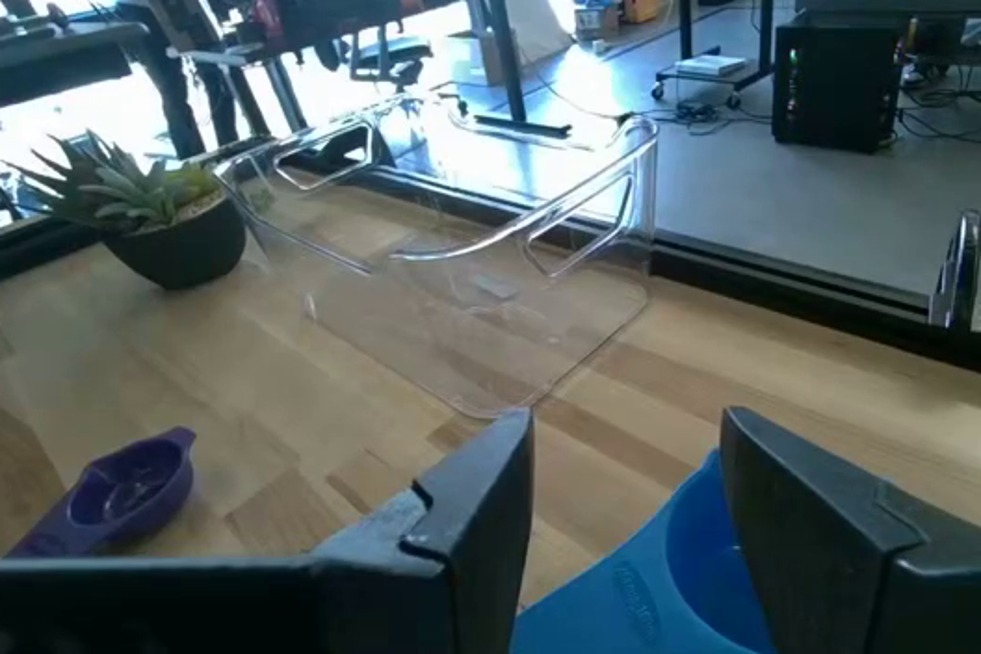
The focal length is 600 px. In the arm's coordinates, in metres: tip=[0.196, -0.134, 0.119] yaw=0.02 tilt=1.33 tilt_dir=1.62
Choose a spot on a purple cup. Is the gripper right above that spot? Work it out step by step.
Purple cup: at (123, 493)
Going straight down, the gripper lands: below the picture
Gap right in the picture: about -0.259 m
Gap up in the picture: about 0.120 m
Picture right, in the arm's axes = (cos(yaw), sin(yaw)) = (cos(0.02), sin(0.02)) = (1.000, 0.020)
Picture up, in the arm's axes = (-sin(yaw), cos(yaw)) = (-0.020, 1.000)
Move = gap right * picture right + gap up * picture up = -0.259 * (1.000, 0.020) + 0.120 * (-0.020, 1.000) = (-0.261, 0.115) m
Goal = tip + move = (0.196, -0.134) + (-0.261, 0.115) = (-0.065, -0.019) m
Distance to move = sqrt((-0.261)^2 + 0.115^2) = 0.285 m
Lined up (within 0.02 m)? 0.285 >= 0.02, so no
